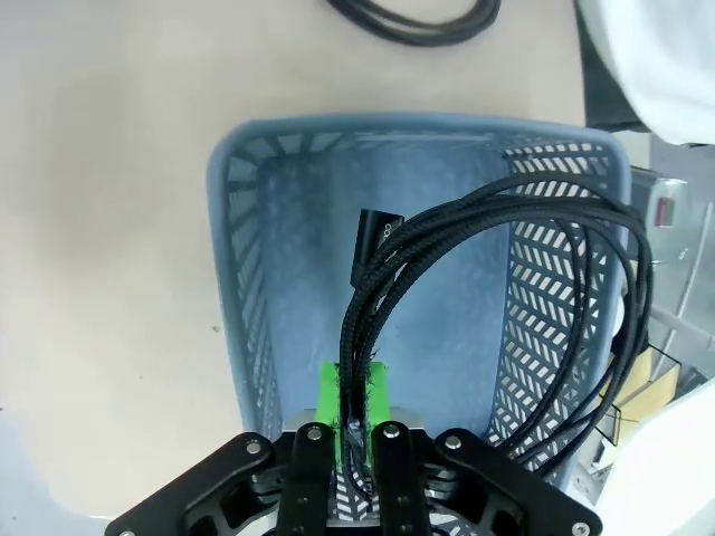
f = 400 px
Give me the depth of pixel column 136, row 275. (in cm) 27.8 cm.
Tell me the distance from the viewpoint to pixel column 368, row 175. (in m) 0.288 m.
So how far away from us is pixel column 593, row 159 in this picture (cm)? 20.6 cm.
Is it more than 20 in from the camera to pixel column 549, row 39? No.
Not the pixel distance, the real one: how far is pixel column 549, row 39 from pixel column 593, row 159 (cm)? 15.9 cm.
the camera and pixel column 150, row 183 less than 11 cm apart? No.
